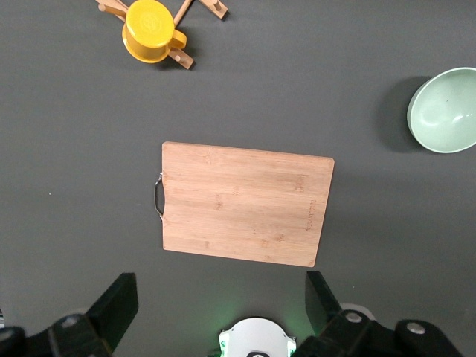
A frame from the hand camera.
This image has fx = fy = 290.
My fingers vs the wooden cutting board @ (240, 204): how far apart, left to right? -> Right by 1.0 cm
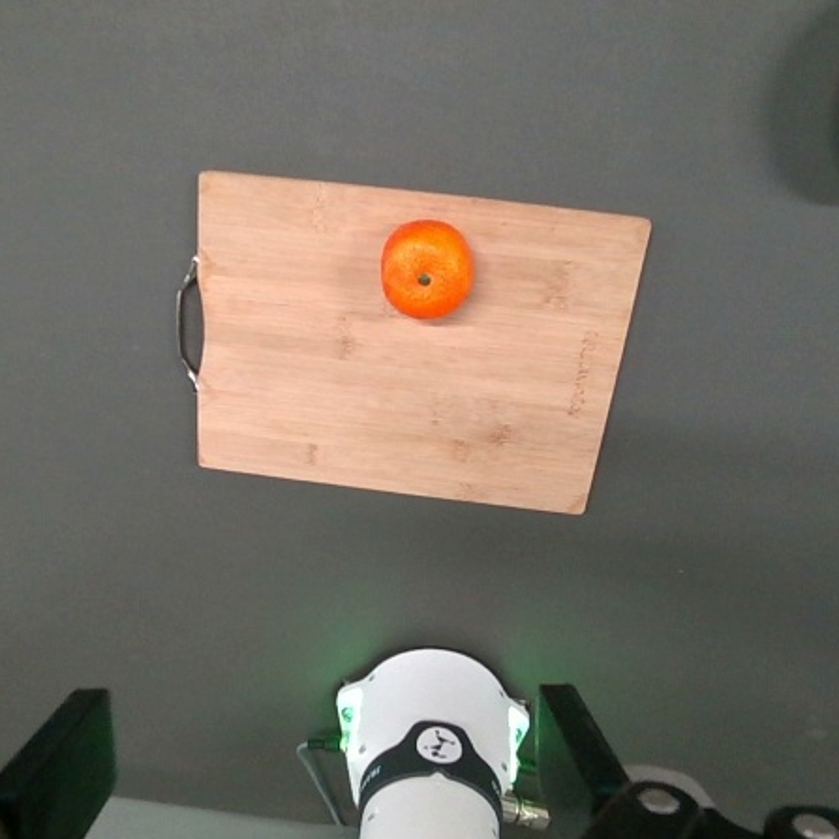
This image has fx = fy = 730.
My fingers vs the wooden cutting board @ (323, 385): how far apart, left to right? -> Left by 3.0 cm
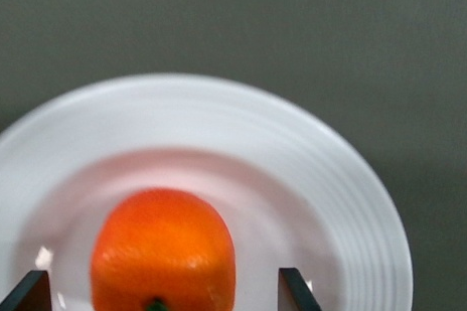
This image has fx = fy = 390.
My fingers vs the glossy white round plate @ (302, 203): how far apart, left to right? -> Right by 6.1 cm
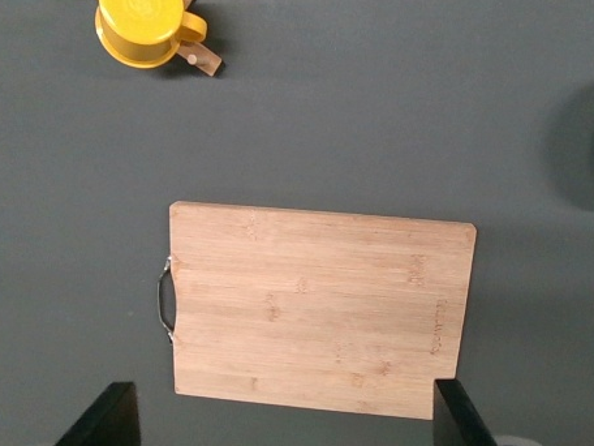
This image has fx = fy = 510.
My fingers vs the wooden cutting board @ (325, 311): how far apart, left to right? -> Right by 1.6 cm
